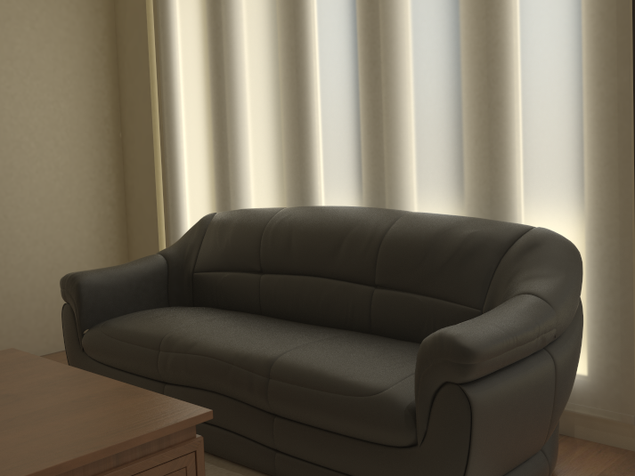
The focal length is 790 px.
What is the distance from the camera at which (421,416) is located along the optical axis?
2.42 m

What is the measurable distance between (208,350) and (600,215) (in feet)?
5.21

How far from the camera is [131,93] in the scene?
197 inches

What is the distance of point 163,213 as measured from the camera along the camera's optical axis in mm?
4996

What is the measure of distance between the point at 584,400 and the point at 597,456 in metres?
0.22

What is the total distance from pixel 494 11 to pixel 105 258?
3.02m

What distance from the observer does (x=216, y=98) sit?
443 cm

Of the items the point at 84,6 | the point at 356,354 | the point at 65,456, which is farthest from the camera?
the point at 84,6

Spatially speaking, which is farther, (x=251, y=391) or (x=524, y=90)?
(x=524, y=90)

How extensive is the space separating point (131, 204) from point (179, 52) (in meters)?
1.10

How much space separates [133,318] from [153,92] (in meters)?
1.82

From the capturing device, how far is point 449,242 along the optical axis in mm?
3071

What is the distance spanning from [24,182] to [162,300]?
1.31 m

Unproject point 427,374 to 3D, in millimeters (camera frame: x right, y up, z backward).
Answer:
(328, -404, -2380)

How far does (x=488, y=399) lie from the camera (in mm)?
2358

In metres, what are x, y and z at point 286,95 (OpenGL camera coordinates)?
(-0.16, 0.74, -4.06)

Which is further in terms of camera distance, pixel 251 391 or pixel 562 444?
pixel 562 444

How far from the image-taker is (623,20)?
288cm

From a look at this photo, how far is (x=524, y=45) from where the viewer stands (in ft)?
10.3

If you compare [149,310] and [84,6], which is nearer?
[149,310]

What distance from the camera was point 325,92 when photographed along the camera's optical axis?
3.88m

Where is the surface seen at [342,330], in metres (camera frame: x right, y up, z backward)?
(0.10, -0.38, -3.23)

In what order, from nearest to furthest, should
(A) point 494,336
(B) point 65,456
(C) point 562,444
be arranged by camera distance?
1. (B) point 65,456
2. (A) point 494,336
3. (C) point 562,444
